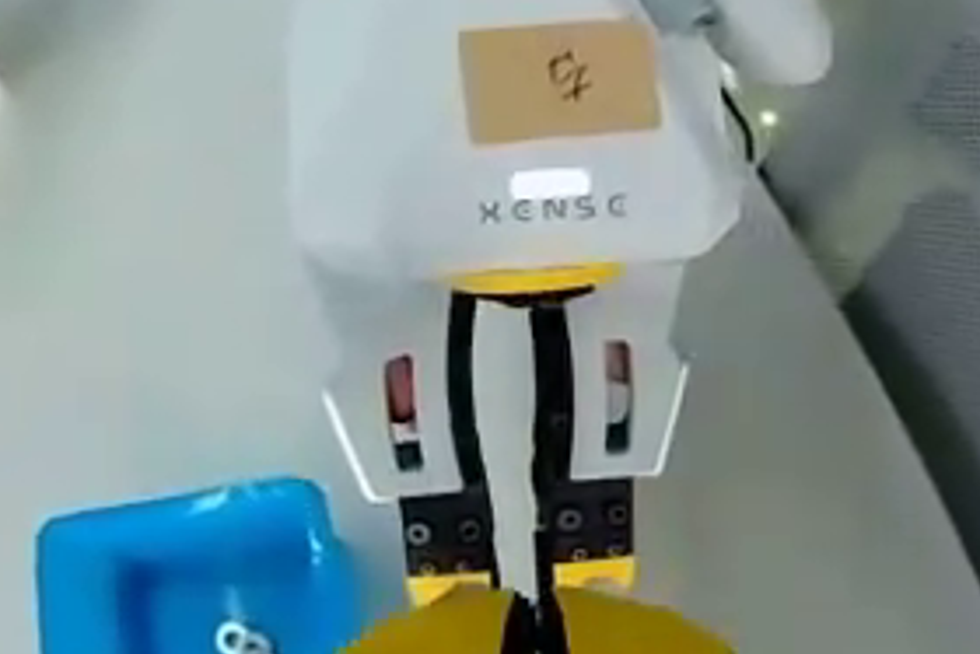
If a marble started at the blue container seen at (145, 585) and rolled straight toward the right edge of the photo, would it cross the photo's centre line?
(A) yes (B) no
A
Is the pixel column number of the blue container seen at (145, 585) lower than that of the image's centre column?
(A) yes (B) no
A
